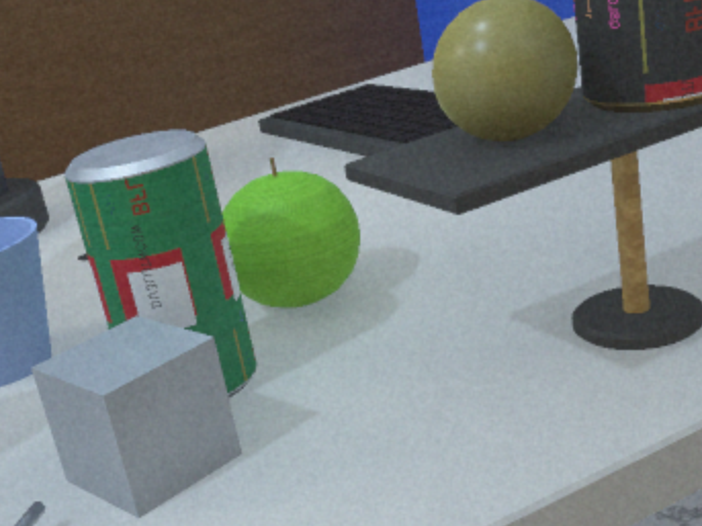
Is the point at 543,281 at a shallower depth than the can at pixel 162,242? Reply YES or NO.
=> NO.
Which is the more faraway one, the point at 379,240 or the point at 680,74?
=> point at 379,240
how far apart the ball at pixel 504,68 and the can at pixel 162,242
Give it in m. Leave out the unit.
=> 0.164
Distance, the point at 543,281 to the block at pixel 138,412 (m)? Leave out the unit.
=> 0.249
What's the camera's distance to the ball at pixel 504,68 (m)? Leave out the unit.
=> 0.414
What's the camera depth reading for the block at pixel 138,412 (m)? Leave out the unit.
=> 0.416
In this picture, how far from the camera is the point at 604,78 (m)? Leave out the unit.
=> 0.453
